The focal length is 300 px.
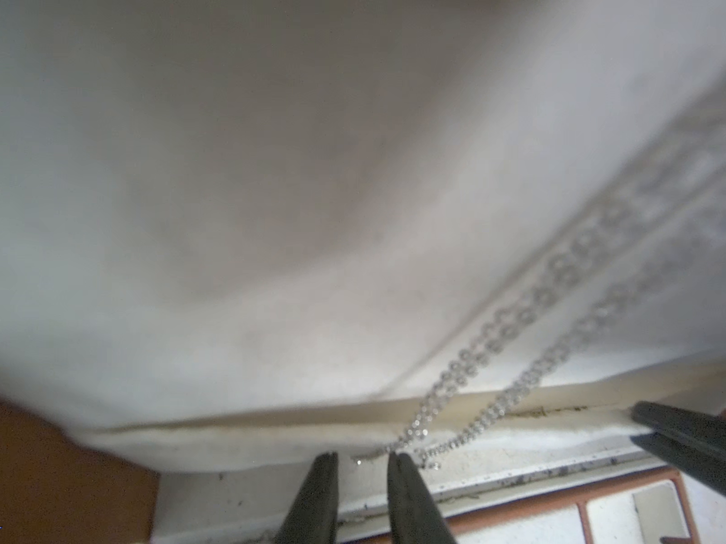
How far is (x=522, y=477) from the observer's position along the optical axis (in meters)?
0.123

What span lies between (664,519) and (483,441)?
0.348ft

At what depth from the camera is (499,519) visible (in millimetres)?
113

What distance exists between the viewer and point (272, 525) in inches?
3.69

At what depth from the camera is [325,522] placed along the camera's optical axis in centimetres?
6.9

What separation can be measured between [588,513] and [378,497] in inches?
3.76

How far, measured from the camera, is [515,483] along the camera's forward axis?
0.122m

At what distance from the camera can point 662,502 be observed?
14.0 cm

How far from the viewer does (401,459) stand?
0.086 metres

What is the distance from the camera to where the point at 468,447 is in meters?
0.114

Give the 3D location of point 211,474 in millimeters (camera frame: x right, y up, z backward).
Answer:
(-48, -61, -93)

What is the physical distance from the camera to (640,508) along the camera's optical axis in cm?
14.1

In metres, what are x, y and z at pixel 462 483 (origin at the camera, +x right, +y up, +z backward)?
(0.038, -0.075, -0.114)

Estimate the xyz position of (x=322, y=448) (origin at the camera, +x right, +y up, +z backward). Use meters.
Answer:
(-0.013, -0.051, -0.092)
